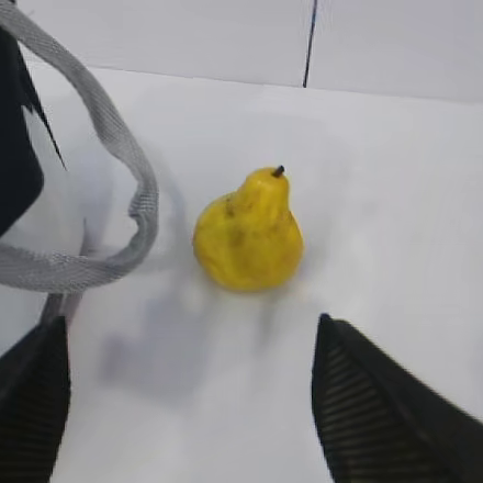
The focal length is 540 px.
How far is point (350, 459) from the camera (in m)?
0.10
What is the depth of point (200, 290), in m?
0.38
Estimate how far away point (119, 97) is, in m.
0.56
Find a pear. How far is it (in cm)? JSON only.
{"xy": [250, 233], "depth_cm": 33.7}
